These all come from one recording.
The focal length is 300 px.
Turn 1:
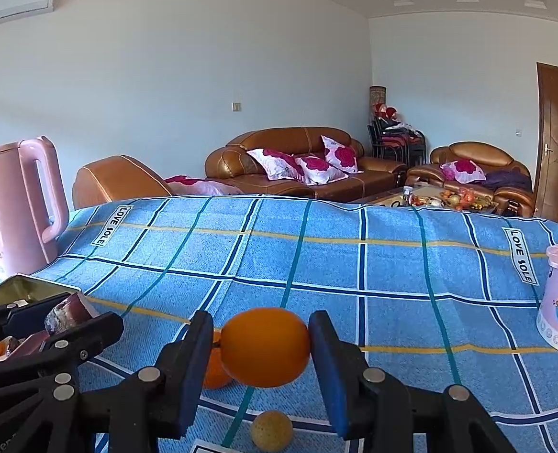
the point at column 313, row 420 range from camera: 0.16 m
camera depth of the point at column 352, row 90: 3.77 m
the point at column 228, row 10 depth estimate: 2.34 m
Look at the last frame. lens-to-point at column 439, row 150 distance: 3.31 m
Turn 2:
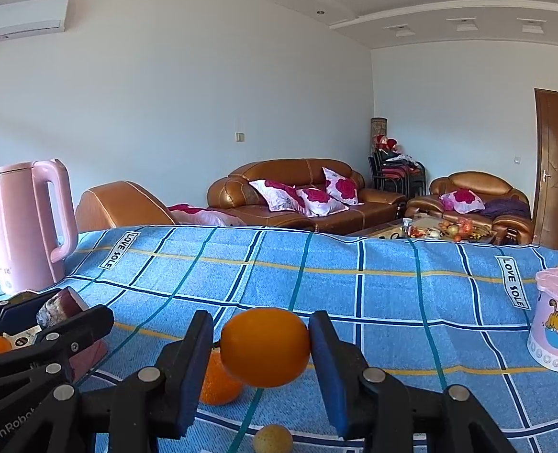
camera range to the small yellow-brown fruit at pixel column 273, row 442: 0.14 m
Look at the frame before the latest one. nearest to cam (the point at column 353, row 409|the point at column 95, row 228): the point at column 353, row 409
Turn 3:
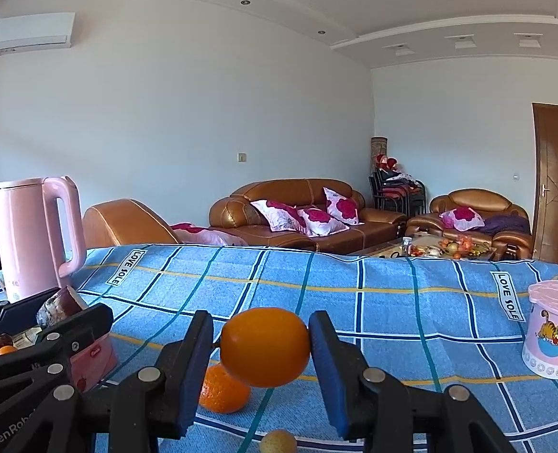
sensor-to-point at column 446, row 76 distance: 3.37 m
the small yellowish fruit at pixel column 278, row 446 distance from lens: 0.15 m
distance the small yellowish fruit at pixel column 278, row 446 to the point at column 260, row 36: 3.57 m
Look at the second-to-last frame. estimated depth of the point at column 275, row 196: 2.38 m
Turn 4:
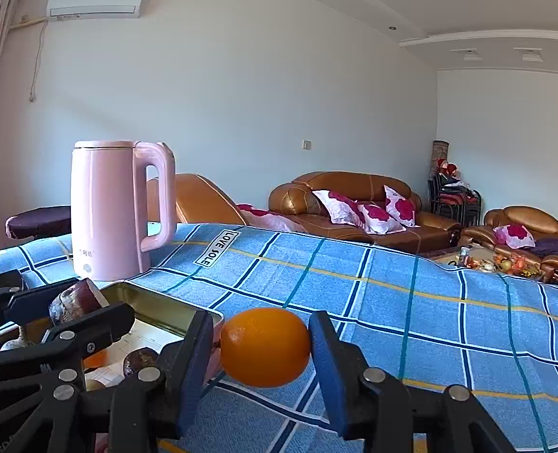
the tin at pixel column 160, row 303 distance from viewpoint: 0.28 m
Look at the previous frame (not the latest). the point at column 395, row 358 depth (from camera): 0.27 m
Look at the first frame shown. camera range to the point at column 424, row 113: 3.60 m
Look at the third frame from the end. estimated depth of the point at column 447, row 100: 3.38 m
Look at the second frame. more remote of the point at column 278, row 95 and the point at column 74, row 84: the point at column 278, row 95
